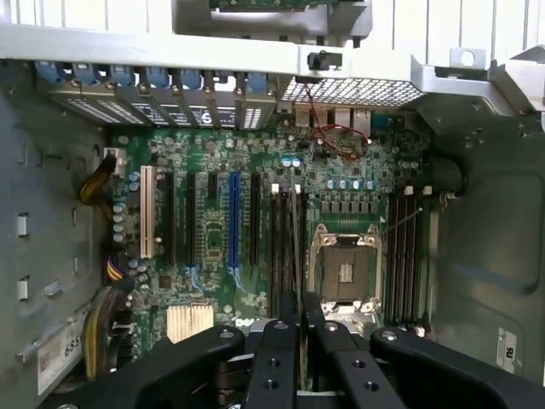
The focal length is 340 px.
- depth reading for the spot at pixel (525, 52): 21.9 centimeters
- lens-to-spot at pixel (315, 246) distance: 34.5 centimeters
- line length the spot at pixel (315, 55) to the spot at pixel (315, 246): 20.4 centimeters
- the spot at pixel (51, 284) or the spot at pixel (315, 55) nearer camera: the spot at pixel (315, 55)
